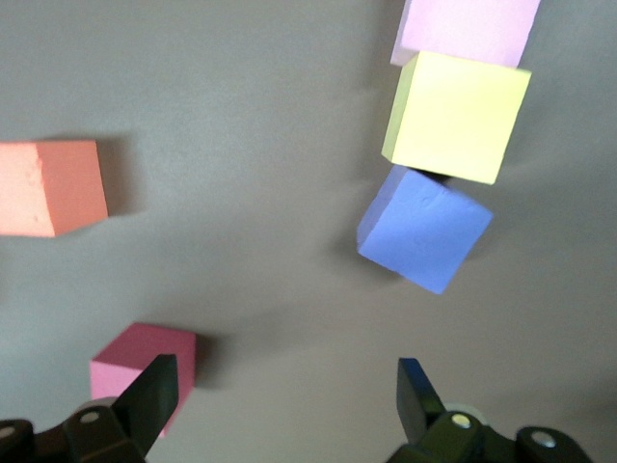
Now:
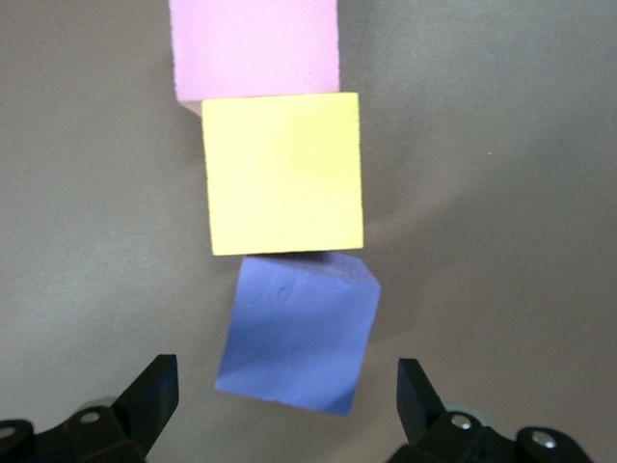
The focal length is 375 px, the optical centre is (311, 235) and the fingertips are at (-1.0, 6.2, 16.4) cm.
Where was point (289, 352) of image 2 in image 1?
[416, 242]
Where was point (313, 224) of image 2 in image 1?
[466, 158]
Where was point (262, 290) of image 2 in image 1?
[412, 195]
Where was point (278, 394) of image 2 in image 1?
[398, 267]
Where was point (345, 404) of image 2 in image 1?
[440, 287]
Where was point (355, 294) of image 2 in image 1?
[474, 215]
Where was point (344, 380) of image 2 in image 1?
[445, 271]
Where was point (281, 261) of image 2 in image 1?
[431, 179]
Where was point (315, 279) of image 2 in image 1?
[451, 197]
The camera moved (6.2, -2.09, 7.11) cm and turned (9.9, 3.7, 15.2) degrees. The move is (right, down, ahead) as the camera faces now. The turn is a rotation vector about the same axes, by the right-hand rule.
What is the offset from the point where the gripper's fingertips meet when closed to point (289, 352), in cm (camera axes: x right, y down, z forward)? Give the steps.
In image 1: (416, 242)
Lens distortion: small
Corrected for the turn = (416, 242) rotated by (-9.9, -3.7, -15.2) degrees = (398, 282)
Disparity in x = 398 - 289 = 109 px
Pixels from centre = 398 - 311 = 87 px
Depth = (focal length * move right - pixels from centre * move ahead) / disparity = (375 * 6.2 - 87 * 7.11) / 109 = (2325 - 618.57) / 109 = 1706.43 / 109 = 15.7 cm
Right of the camera = (x - centre x) * depth / focal length = (289 - 311) * 15.7 / 375 = -0.9 cm
Down from the camera = (y - centre y) * depth / focal length = (352 - 235) * 15.7 / 375 = 4.9 cm
From the fingertips = (right, down, depth) - fingertips = (-0.9, 4.9, 15.7) - (-1.0, 6.2, 16.4) = (0.1, -1.3, -0.7) cm
Would the fingertips close on that exact spot? maybe
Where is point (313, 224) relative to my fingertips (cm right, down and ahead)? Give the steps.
In image 1: (466, 158)
Lens distortion: small
Corrected for the turn = (466, 158) rotated by (-9.9, -3.7, -15.2) degrees = (419, 191)
Disparity in x = 419 - 313 = 106 px
Pixels from centre = 419 - 311 = 108 px
Depth = (focal length * move right - pixels from centre * move ahead) / disparity = (375 * 6.2 - 108 * 7.11) / 106 = (2325 - 767.88) / 106 = 1557.12 / 106 = 14.7 cm
Right of the camera = (x - centre x) * depth / focal length = (313 - 311) * 14.7 / 375 = 0.1 cm
Down from the camera = (y - centre y) * depth / focal length = (224 - 235) * 14.7 / 375 = -0.4 cm
From the fingertips = (right, down, depth) - fingertips = (0.1, -0.4, 14.7) - (-1.0, 6.2, 16.4) = (1.1, -6.6, -1.7) cm
Would the fingertips close on that exact spot? no
